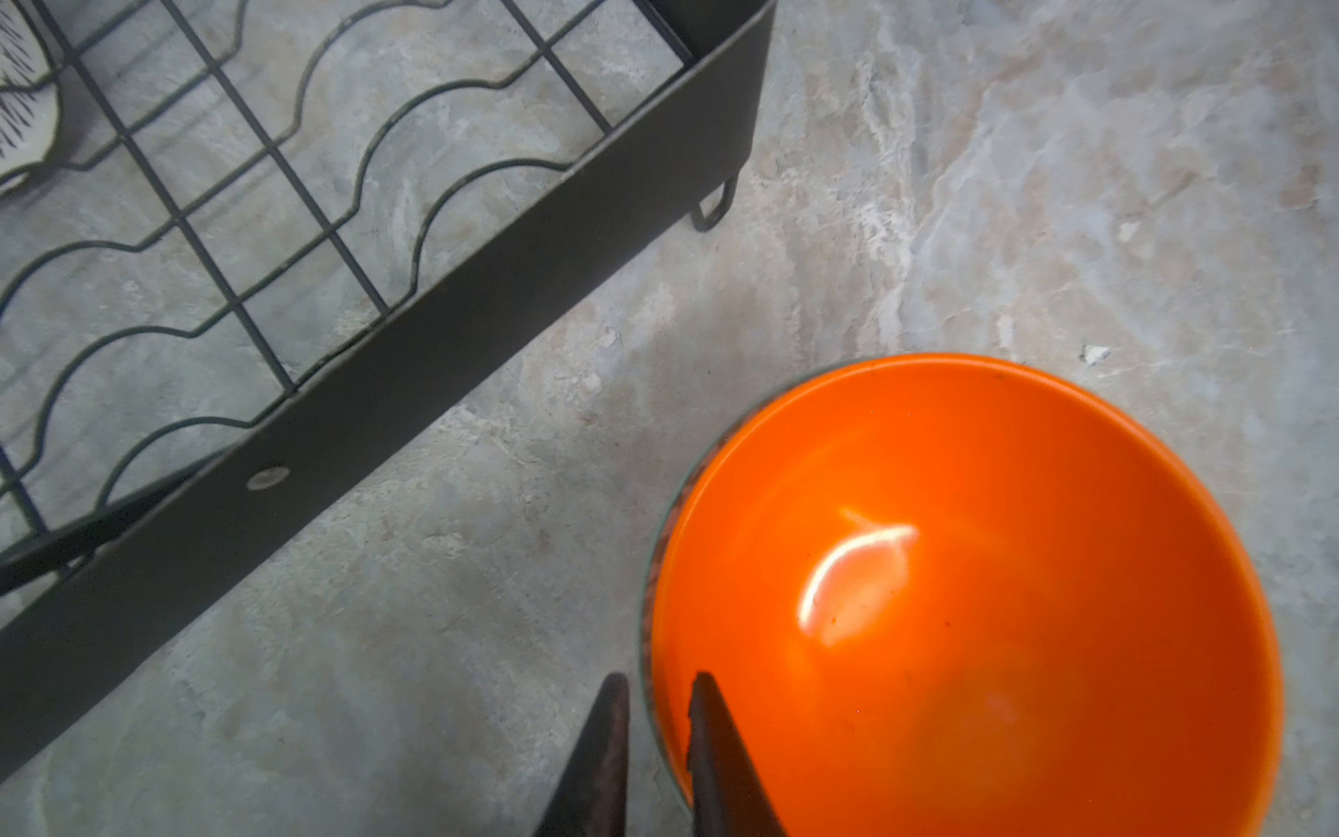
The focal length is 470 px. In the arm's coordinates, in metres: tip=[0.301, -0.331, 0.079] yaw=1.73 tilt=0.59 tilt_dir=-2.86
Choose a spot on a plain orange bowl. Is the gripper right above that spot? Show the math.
Plain orange bowl: at (955, 582)
Where the gripper would land: (655, 699)
Error right in the image ≈ 0.079 m
Error up in the image ≈ 0.015 m
Image right, in the arm's axes = (cos(yaw), sin(yaw)) = (cos(1.73), sin(1.73)) = (-0.159, 0.987)
Image up, in the arm's axes = (-sin(yaw), cos(yaw)) = (-0.987, -0.159)
Move = error right × image right + error up × image up = 0.079 × (-0.159, 0.987) + 0.015 × (-0.987, -0.159) = (-0.027, 0.076) m
New position = tip + move = (0.301, -0.331) + (-0.027, 0.076) = (0.274, -0.255) m
Distance to move = √((-0.027)² + 0.076²) = 0.081 m
Lined up (within 0.02 m)? 0.081 ≥ 0.02, so no
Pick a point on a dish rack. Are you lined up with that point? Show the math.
Dish rack: at (272, 257)
Where the gripper would land: (655, 699)
Error right in the image ≈ -0.147 m
Error up in the image ≈ 0.121 m
Image right, in the arm's axes = (cos(yaw), sin(yaw)) = (cos(1.73), sin(1.73)) = (-0.159, 0.987)
Image up, in the arm's axes = (-sin(yaw), cos(yaw)) = (-0.987, -0.159)
Move = error right × image right + error up × image up = -0.147 × (-0.159, 0.987) + 0.121 × (-0.987, -0.159) = (-0.096, -0.164) m
New position = tip + move = (0.301, -0.331) + (-0.096, -0.164) = (0.205, -0.495) m
Distance to move = √((-0.096)² + (-0.164)²) = 0.190 m
Lined up (within 0.02 m)? 0.190 ≥ 0.02, so no
